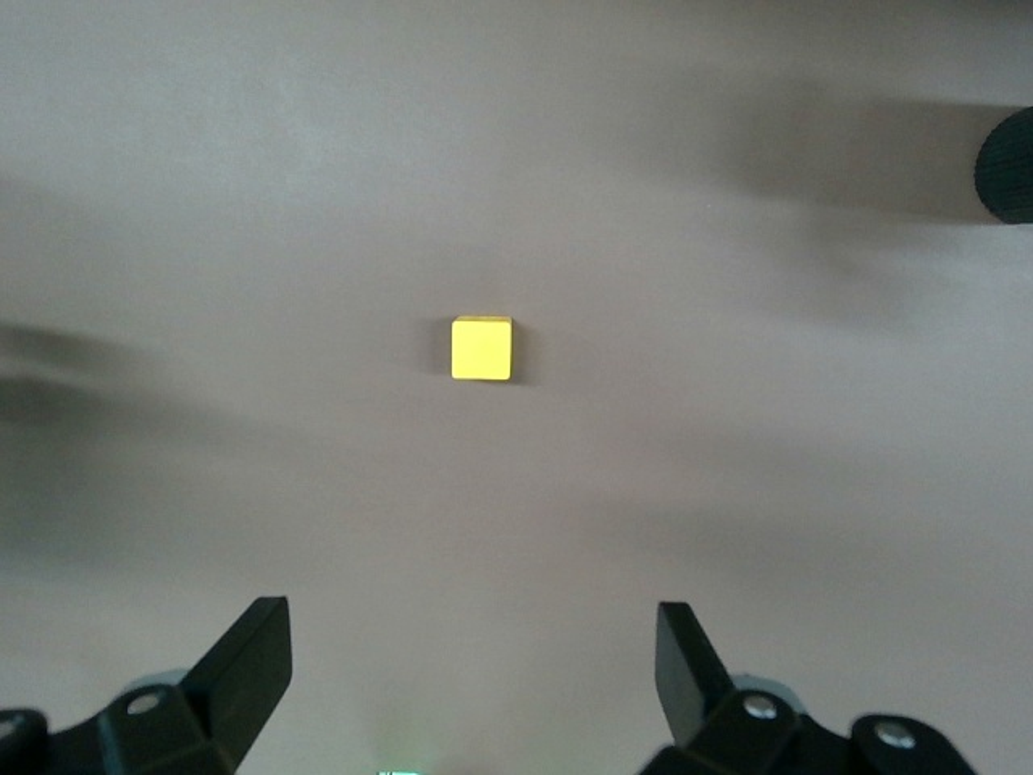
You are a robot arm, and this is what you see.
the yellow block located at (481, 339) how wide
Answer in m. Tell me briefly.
Roughly 0.049 m.
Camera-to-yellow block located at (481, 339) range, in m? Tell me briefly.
Close to 0.528 m.
